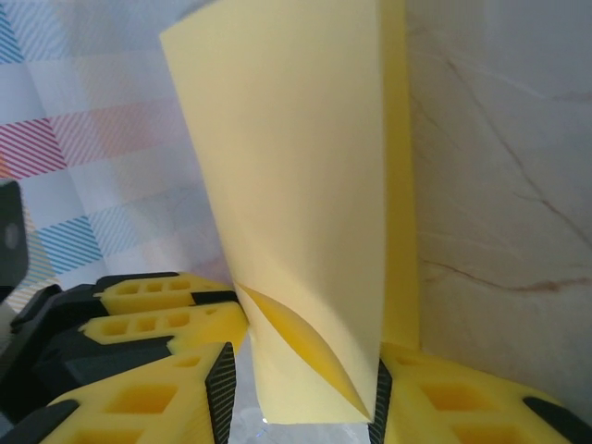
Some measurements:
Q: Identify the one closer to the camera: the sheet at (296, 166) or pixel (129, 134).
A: Pretty sure it's the sheet at (296, 166).
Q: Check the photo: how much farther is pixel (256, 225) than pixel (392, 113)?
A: Depth difference is 5.6cm.
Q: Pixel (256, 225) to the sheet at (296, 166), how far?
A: About 3.5cm apart.
